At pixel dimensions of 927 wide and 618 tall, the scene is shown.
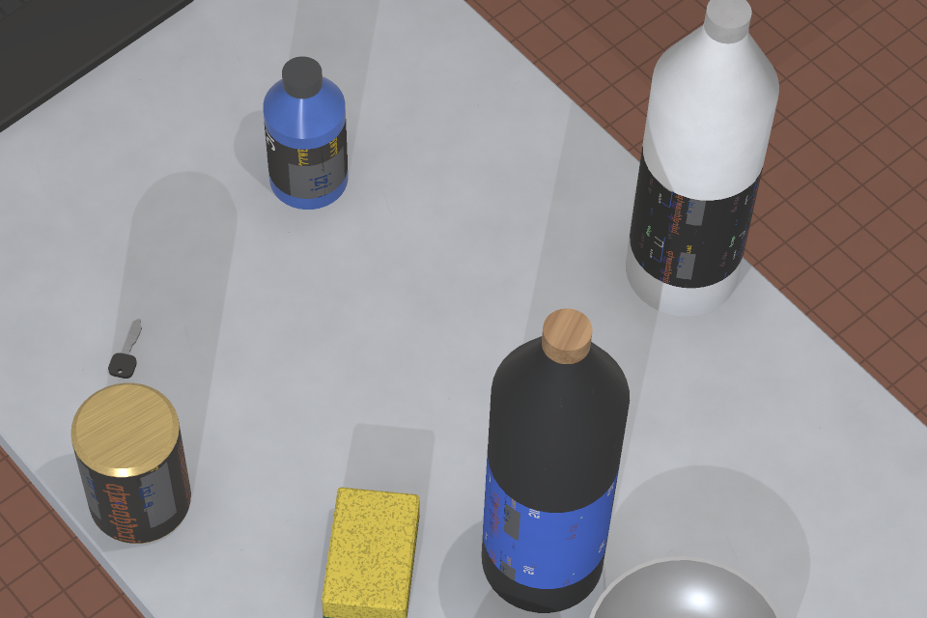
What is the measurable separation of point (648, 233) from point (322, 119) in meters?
0.26

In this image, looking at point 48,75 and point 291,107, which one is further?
point 48,75

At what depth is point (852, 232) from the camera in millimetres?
2784

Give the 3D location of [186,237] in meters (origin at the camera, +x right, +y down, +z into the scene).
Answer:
(-0.216, -0.056, 1.782)

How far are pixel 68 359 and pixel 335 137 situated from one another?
263 mm

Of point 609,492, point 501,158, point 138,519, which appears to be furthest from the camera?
point 501,158

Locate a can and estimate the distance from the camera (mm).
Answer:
(131, 463), 1550 mm

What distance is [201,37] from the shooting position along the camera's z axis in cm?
188.8

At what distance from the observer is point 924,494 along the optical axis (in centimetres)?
167.3

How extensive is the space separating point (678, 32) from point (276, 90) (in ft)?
4.29

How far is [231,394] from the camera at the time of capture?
1.71 metres

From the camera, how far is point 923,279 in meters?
2.75

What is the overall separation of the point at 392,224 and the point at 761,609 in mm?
434

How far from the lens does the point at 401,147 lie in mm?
1832

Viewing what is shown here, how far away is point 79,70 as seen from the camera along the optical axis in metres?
1.85

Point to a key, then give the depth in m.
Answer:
(125, 357), 1.718 m

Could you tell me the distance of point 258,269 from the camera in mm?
1767

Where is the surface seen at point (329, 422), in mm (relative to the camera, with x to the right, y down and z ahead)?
(-99, 84, 1696)

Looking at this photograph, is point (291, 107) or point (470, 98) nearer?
point (291, 107)
